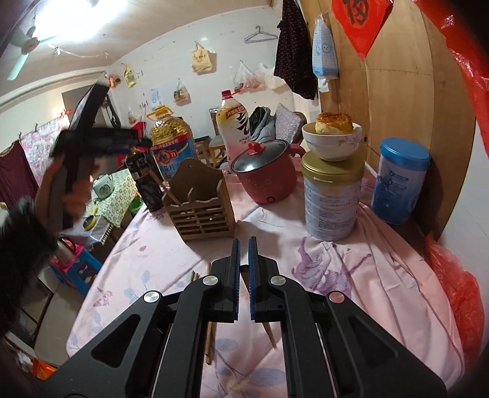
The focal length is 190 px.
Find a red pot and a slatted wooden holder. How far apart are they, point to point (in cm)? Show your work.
Red pot: pixel (265, 170), depth ~ 44.7 cm
Slatted wooden holder: pixel (204, 213), depth ~ 42.3 cm
Gap across the image ~ 17.4 cm
Depth gap = 44.7 - 42.3 = 2.4 cm
Distance = sqrt(gap across the image**2 + depth gap**2) = sqrt(17.4**2 + 2.4**2) = 17.6 cm
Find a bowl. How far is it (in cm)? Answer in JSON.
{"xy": [332, 148], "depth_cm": 28.3}
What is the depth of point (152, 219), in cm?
59.6
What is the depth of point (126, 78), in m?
2.07
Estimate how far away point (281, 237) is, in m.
0.42
